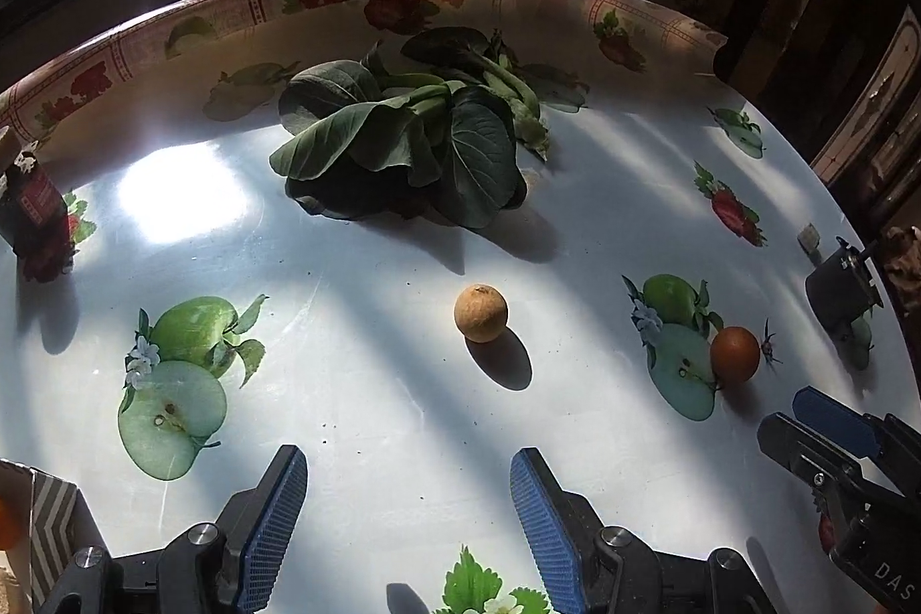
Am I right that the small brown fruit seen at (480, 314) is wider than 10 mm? yep
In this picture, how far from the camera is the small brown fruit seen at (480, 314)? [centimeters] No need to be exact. around 17 cm
